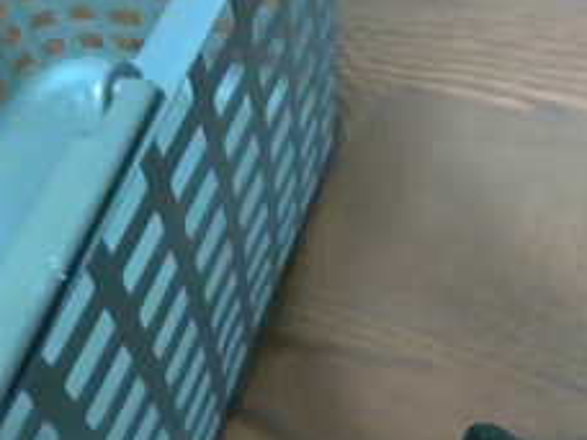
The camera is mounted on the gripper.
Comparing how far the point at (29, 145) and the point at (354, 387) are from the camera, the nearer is the point at (354, 387).
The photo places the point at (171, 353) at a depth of 0.307 metres.
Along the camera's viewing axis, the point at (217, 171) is 0.303 metres out.
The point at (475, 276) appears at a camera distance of 0.480 metres.
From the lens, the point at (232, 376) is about 0.414 metres away.
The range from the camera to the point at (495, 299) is 0.471 metres.
